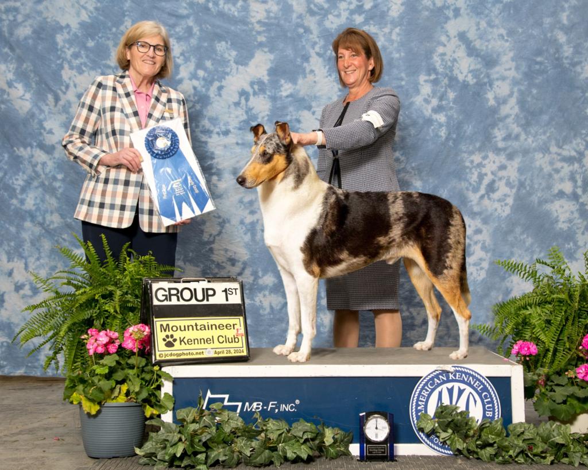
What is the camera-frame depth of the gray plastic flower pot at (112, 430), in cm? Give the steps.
Edge pixels: (80, 429), (144, 429)
Physical size across the line of sight ≈ 28.5 cm
Apparent size = 144 - 80 = 64 px
Focal length ≈ 610 px
Distance from the camera = focal length × physical size / apparent size = 610 × 28.5 / 64 = 271.6 cm
